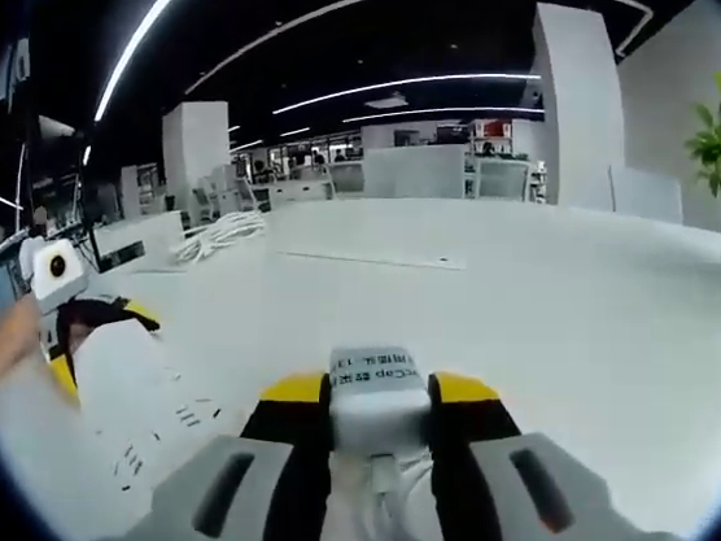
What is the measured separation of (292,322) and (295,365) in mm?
59

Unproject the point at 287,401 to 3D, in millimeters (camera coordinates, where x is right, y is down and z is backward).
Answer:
(-25, 44, -83)

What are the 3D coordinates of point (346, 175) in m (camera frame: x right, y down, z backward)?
(-0.131, -0.853, -2.374)

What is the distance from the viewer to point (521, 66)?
266.5 centimetres

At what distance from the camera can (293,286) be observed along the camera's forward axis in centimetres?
31.0

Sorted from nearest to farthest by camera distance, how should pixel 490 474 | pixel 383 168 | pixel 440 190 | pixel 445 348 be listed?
1. pixel 490 474
2. pixel 445 348
3. pixel 440 190
4. pixel 383 168

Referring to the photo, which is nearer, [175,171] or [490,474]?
[490,474]

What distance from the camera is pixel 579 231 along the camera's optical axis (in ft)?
1.320

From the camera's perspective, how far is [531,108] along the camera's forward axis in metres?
3.311

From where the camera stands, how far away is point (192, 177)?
3.497m

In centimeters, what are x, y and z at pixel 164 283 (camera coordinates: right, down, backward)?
(-31.5, 2.4, -35.6)

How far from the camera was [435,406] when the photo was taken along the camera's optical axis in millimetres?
84

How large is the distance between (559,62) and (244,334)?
273.7cm

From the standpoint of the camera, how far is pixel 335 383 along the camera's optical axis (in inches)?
3.66

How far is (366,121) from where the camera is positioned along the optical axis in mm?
4478

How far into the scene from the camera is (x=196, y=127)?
11.059 feet

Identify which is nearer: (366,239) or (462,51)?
(366,239)

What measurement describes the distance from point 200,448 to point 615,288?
368 millimetres

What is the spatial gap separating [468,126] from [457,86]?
0.774 m

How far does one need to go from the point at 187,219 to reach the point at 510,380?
4623 millimetres

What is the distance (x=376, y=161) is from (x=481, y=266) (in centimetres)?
103.8

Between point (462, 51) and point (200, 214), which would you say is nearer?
point (462, 51)

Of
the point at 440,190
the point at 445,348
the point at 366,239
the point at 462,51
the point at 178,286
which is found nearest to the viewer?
the point at 445,348
